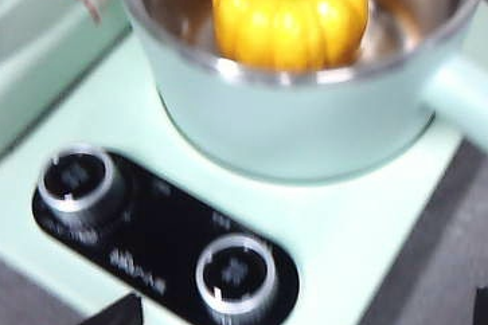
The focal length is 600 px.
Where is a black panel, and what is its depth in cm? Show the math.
Pixel: (155, 255)
Endpoints: (42, 173), (288, 315)
Size in pixels = √((288 - 42)² + (315 - 173)²) = 284 px
Actual size ≈ 12.5 cm
Distance from the camera = focal length × actual size / size in pixels = 600 × 12.5 / 284 = 26.4 cm
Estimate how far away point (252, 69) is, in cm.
22.0
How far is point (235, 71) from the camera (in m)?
0.221
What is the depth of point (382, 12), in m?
0.327
